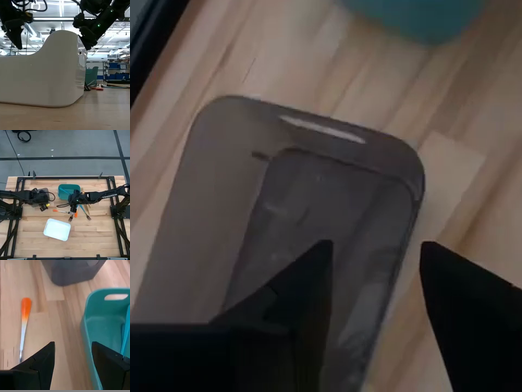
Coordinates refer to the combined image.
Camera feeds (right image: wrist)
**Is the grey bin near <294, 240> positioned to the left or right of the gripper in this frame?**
Left.

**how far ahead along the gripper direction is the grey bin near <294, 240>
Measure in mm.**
145 mm.

